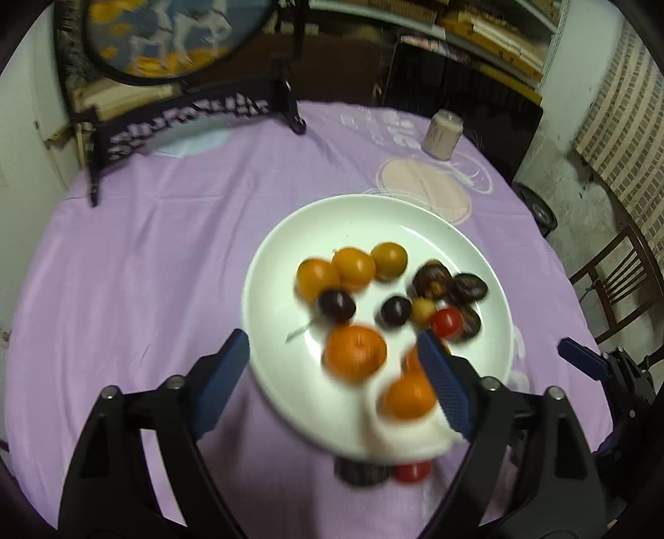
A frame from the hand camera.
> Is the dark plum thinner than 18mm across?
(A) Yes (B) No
(B)
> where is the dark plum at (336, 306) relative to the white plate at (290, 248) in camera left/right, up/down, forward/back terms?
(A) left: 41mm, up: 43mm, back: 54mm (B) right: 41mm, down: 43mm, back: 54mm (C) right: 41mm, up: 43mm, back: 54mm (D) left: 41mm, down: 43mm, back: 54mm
(B)
